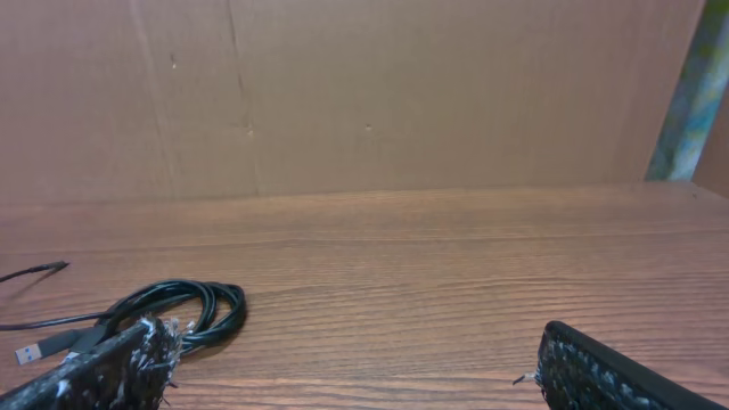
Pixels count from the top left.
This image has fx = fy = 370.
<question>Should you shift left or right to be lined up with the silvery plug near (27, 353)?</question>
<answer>left</answer>
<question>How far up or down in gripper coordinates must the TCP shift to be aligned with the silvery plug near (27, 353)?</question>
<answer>down: 7.5 inches</answer>
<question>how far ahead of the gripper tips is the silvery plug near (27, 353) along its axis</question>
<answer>6.8 inches</answer>
